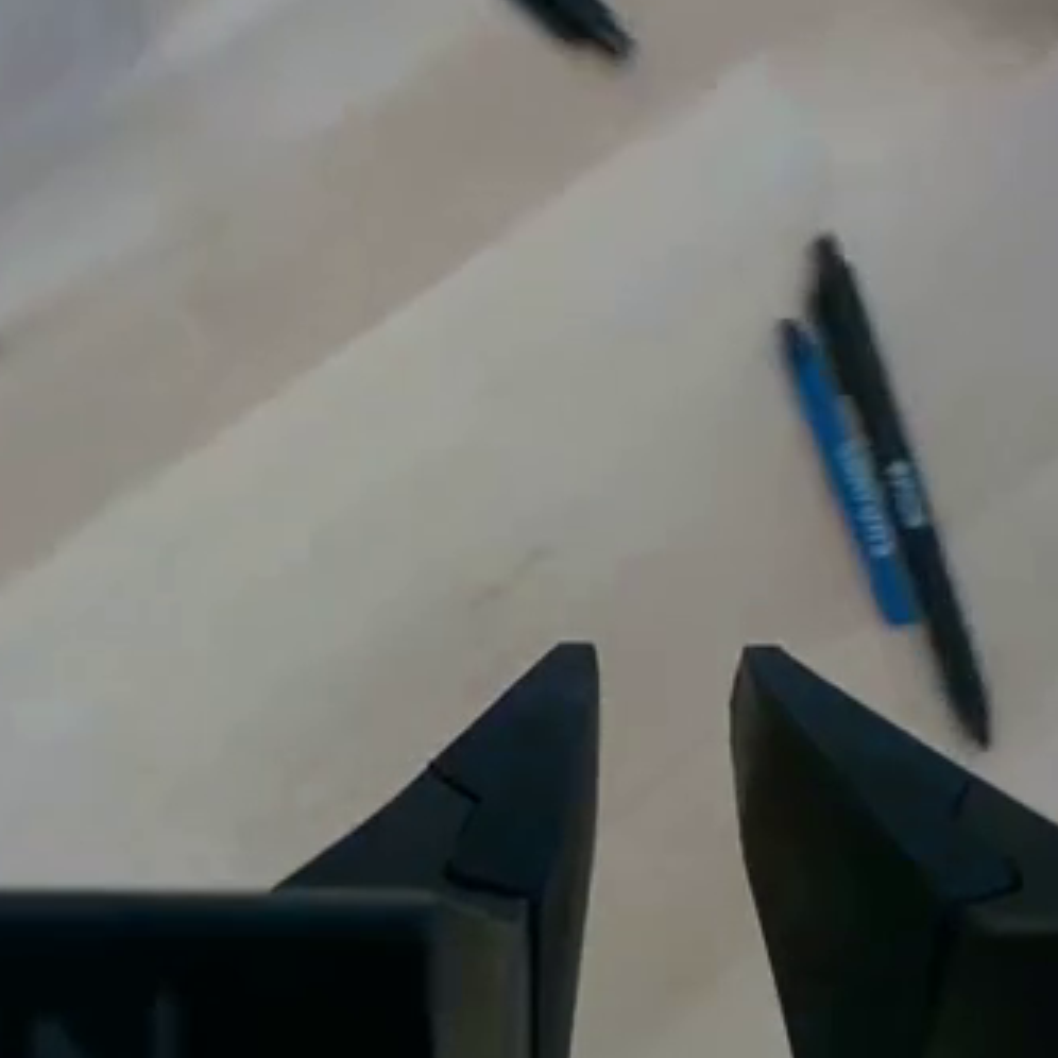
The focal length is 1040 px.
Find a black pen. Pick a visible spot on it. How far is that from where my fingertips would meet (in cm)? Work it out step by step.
Where the fingertips would meet: pixel (669, 700), depth ≈ 11.0 cm
Black pen: pixel (836, 297), depth ≈ 27.8 cm
Forward = object depth - fingertip depth = 27.8 - 11.0 = 16.8 cm
Right of the fingertips ≈ 6.1 cm
Down from the fingertips ≈ -7.9 cm
Total distance = √(forward² + right² + down²) = √(16.8² + 6.1² + (-7.9)²) = 19.5 cm
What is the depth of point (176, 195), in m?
0.26
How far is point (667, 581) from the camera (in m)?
0.27
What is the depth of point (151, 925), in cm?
3.5
